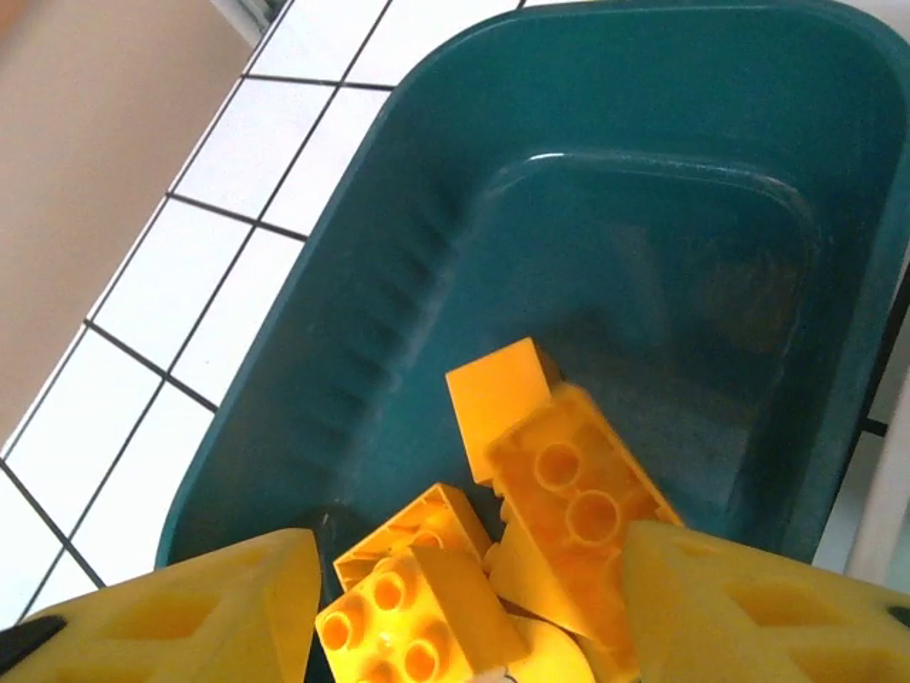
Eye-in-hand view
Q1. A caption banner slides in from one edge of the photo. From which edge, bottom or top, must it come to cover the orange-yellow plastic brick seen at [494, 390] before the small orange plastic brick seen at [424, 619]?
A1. Top

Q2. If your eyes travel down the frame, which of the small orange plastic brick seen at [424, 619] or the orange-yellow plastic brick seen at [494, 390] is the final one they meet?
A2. The small orange plastic brick

